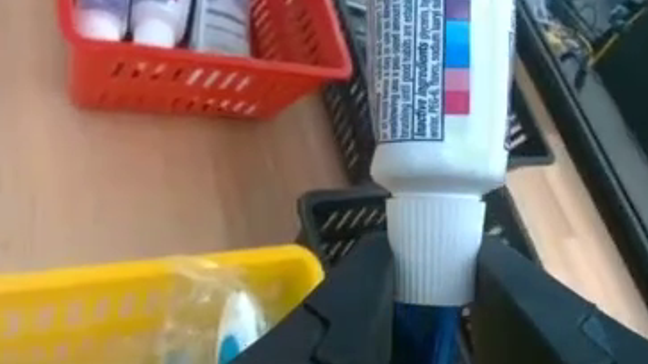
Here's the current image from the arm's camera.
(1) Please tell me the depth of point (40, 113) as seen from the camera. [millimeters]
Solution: 238
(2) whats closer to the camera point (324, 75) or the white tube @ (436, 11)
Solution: white tube @ (436, 11)
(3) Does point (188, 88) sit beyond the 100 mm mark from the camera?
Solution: yes
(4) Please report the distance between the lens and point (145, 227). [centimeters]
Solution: 24
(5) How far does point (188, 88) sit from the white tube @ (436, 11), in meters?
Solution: 0.16
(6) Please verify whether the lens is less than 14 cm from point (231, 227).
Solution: no
